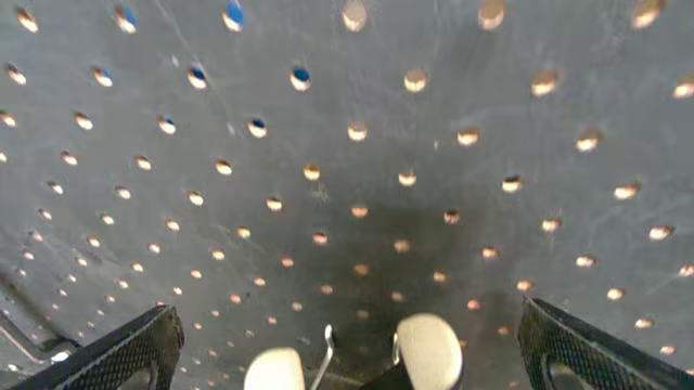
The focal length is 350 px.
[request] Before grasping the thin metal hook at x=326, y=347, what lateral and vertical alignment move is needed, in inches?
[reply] 0.3 to the left, 2.2 down
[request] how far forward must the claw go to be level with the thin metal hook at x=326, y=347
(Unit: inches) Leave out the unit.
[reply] 1.6
